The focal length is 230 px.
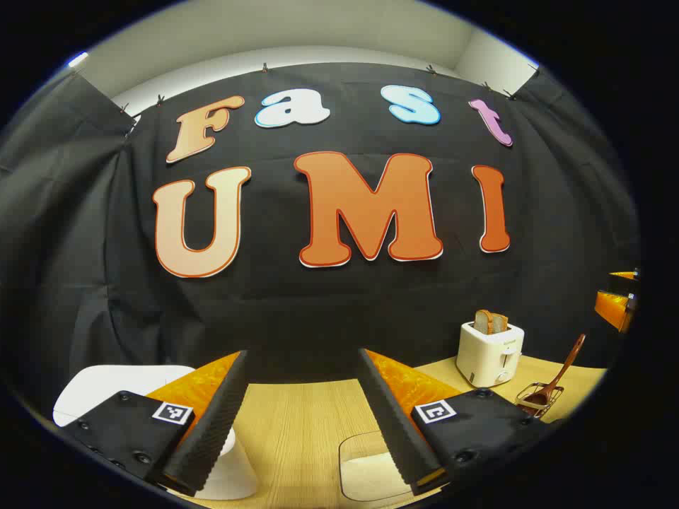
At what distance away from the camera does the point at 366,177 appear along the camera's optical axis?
1.637 ft

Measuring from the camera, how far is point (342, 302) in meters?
0.51

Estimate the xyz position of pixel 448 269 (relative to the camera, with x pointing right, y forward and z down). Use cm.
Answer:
(28.7, 54.5, 4.3)

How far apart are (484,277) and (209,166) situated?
32.64 inches

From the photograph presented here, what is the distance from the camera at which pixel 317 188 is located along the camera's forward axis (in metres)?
0.48

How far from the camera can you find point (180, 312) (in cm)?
48.7

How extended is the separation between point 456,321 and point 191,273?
72.0 cm

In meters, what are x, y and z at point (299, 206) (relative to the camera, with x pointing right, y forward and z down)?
(-0.087, 0.491, -0.124)

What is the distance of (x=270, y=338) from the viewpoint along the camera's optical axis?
0.50m

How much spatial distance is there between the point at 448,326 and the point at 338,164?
55.4cm

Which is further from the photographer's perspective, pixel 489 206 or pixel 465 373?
pixel 489 206

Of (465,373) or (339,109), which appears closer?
(465,373)

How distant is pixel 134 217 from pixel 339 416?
926 mm

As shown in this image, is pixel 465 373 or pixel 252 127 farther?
pixel 252 127

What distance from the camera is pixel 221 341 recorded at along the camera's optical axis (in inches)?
19.06

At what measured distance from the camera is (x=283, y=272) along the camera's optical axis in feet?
1.60

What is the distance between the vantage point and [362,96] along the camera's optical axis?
1.814 ft

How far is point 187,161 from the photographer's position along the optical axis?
1.689ft

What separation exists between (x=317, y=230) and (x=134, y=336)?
27.31 inches

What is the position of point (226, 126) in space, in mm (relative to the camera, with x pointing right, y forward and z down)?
(-334, 544, -472)

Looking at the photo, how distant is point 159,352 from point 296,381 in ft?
1.53
